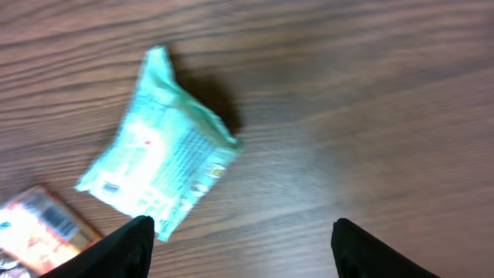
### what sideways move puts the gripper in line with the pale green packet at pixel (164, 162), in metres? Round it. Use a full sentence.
The off-center distance of the pale green packet at pixel (164, 162) from the gripper centerline is 0.05 metres left.

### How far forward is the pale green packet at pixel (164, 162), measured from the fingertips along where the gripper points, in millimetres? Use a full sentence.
In the pointing direction, the distance still to close between the jaws and the pale green packet at pixel (164, 162) is 63 millimetres.

